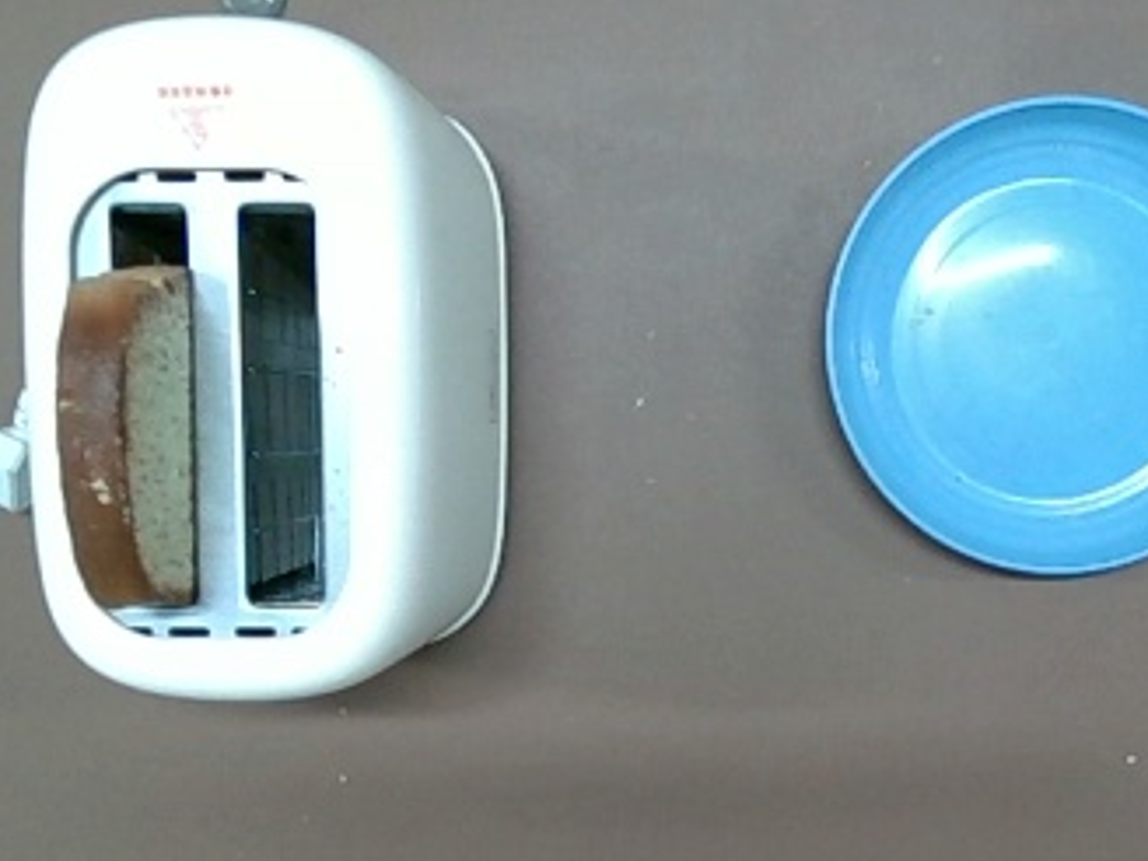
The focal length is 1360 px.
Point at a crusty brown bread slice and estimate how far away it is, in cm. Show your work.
Pixel: (127, 323)
Edge pixels: (122, 271), (129, 603)
Size in pixels = √((129 − 122)² + (603 − 271)²) = 332 px
Actual size ≈ 9.8 cm
Distance = focal length × actual size ÷ size in pixels = 1360 × 9.8 ÷ 332 = 40.1 cm
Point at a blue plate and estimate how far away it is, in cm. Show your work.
Pixel: (1058, 334)
Edge pixels: (1062, 99), (1062, 572)
Size in pixels = 572 − 99 = 473 px
Actual size ≈ 19.7 cm
Distance = focal length × actual size ÷ size in pixels = 1360 × 19.7 ÷ 473 = 56.6 cm
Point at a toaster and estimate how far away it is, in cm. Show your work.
Pixel: (229, 159)
Edge pixels: (229, 12), (229, 698)
Size in pixels = 698 − 12 = 686 px
Actual size ≈ 21.9 cm
Distance = focal length × actual size ÷ size in pixels = 1360 × 21.9 ÷ 686 = 43.4 cm
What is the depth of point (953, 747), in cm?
60.5
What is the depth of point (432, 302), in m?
0.449
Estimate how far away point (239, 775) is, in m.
0.609
